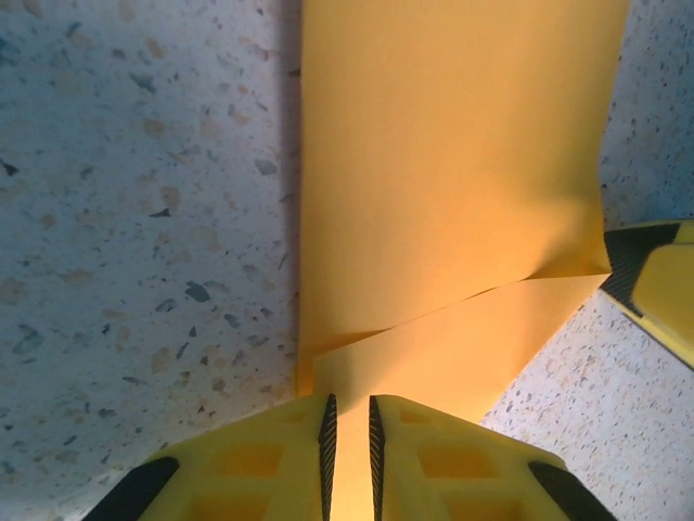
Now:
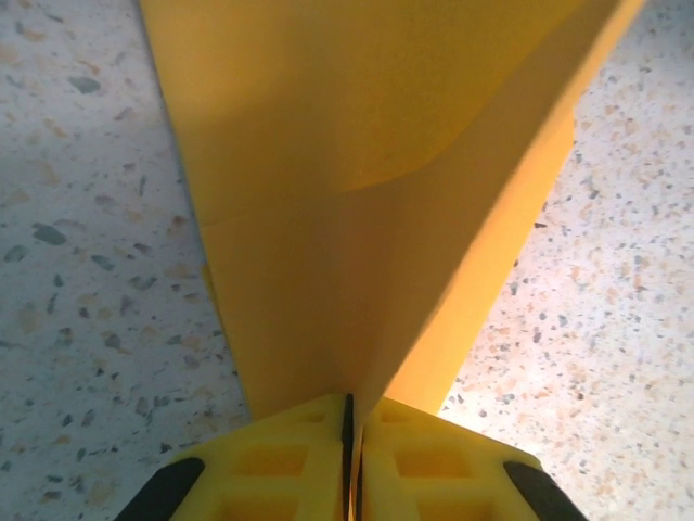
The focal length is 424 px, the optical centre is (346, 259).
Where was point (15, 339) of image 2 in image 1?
[143, 377]
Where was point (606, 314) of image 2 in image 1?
[555, 394]
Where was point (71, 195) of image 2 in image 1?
[225, 261]
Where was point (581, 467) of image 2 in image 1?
hidden
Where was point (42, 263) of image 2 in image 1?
[185, 315]
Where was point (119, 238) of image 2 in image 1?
[251, 302]
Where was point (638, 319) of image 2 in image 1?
[572, 399]
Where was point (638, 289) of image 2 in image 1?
[580, 378]
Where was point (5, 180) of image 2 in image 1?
[177, 241]
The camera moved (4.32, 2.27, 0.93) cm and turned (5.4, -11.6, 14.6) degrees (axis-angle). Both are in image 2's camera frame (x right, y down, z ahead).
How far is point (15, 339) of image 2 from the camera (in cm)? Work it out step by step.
Match in image 1: (143, 377)
Lens distortion: small
With the camera's turn undone = (143, 377) rotated by (-5.4, 11.6, -14.6) degrees = (274, 448)
Disparity in x = 274 - 15 = 259 px
Pixels from centre = 274 - 346 = -72 px
Depth = (focal length * move right - pixels from centre * move ahead) / disparity = (424 * 4.32 - (-72) * 0.93) / 259 = (1831.68 - (-66.96)) / 259 = 1898.64 / 259 = 7.3 cm
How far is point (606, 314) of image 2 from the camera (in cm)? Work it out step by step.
Match in image 1: (555, 394)
Lens distortion: small
With the camera's turn undone = (555, 394) rotated by (-5.4, 11.6, -14.6) degrees = (724, 382)
Disparity in x = 724 - 606 = 118 px
Pixels from centre = 724 - 346 = 378 px
Depth = (focal length * move right - pixels from centre * move ahead) / disparity = (424 * 4.32 - 378 * 0.93) / 118 = (1831.68 - 351.54) / 118 = 1480.14 / 118 = 12.5 cm
